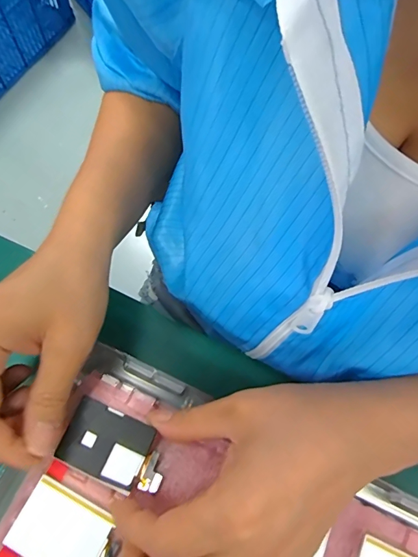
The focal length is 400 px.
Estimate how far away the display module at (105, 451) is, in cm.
21.7
